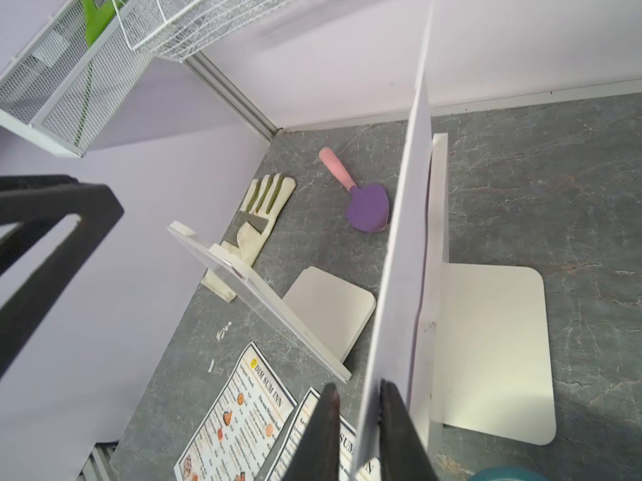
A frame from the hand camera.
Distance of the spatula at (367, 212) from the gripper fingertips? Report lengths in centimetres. The fingertips are 37.8 cm from the spatula at (367, 212).
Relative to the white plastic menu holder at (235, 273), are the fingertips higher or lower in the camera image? The fingertips are lower in the camera image.
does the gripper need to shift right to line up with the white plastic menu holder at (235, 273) No.
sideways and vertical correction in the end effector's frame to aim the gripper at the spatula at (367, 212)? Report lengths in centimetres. Aligning the claw with the spatula at (367, 212) in the end effector's frame takes 1.5 cm right and 9.7 cm down.
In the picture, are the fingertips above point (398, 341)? No.
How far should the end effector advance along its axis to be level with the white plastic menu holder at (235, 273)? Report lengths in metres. Approx. 0.143 m.
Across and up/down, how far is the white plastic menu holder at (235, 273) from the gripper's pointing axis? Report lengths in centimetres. The sideways and vertical offset from the gripper's axis to the white plastic menu holder at (235, 273) is 10.0 cm left and 5.1 cm down.
